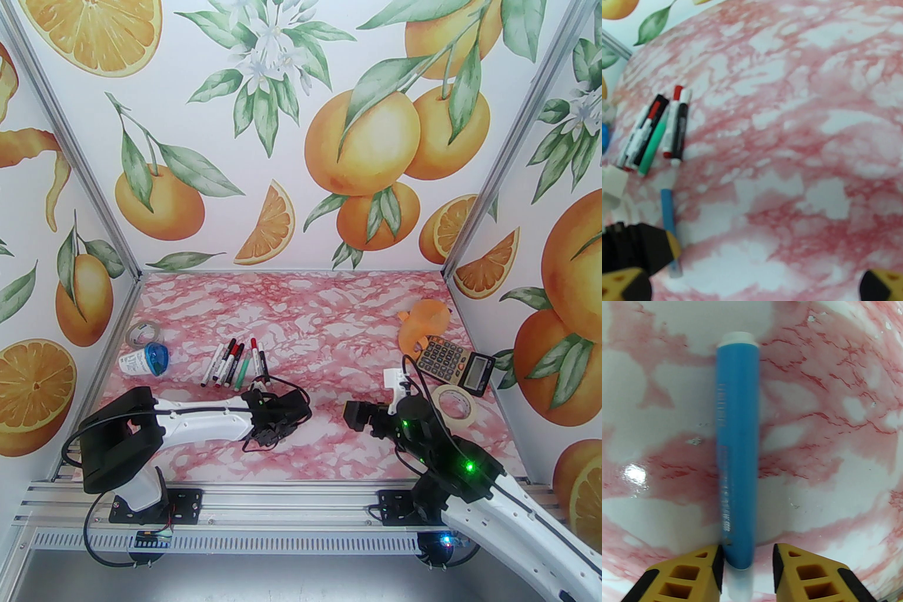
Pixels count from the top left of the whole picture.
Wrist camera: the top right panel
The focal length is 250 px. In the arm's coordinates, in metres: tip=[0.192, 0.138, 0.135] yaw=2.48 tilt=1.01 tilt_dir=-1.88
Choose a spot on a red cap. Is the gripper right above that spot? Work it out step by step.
Red cap: pixel (678, 92)
Spot straight below the gripper: (832, 280)
Gap right in the image ≈ -0.220 m
Gap up in the image ≈ 0.305 m
Image right, in the arm's axes = (cos(yaw), sin(yaw)) = (cos(2.48), sin(2.48)) = (-0.789, 0.614)
Image up, in the arm's axes = (-sin(yaw), cos(yaw)) = (-0.614, -0.789)
Move = gap right × image right + gap up × image up = -0.220 × (-0.789, 0.614) + 0.305 × (-0.614, -0.789) = (-0.014, -0.376) m
Goal = tip + move = (0.192, 0.138) + (-0.014, -0.376) = (0.178, -0.238) m
Length of the move = √((-0.014)² + (-0.376)²) = 0.376 m
Lined up (within 0.02 m)? 0.376 ≥ 0.02, so no
